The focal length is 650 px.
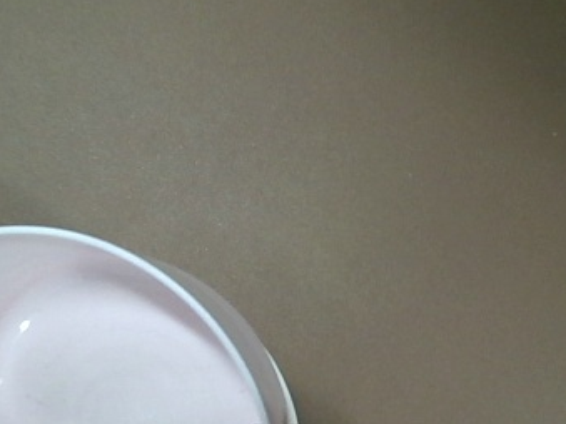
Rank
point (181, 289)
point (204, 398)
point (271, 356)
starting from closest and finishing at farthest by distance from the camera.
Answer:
point (181, 289) < point (204, 398) < point (271, 356)

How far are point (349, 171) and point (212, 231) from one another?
6.1cm

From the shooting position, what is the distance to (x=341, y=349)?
10.19 inches

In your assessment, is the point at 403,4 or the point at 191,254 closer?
the point at 191,254

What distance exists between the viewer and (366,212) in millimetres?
267

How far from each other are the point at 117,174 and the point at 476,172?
14.9 cm

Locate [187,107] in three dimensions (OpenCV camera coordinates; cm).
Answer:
(-3.8, -4.2, 26.6)

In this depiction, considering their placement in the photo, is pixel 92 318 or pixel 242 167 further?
pixel 242 167

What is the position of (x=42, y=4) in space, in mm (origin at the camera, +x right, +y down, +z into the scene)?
(-96, -83, 266)

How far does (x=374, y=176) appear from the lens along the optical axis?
0.884 feet

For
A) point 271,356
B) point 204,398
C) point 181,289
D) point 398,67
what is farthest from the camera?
point 398,67

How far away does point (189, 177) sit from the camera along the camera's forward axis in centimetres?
26.2

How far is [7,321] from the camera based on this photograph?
7.12 inches

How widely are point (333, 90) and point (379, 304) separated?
91mm

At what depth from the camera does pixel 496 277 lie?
269 millimetres

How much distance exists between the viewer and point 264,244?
0.261 metres

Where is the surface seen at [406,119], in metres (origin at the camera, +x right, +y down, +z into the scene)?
(0.053, -0.039, 0.274)

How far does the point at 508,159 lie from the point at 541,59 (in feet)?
0.163

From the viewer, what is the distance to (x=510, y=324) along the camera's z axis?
0.267m

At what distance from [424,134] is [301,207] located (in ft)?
0.204

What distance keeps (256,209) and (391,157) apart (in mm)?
61

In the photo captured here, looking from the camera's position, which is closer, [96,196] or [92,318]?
[92,318]

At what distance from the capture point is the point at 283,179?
0.266 metres
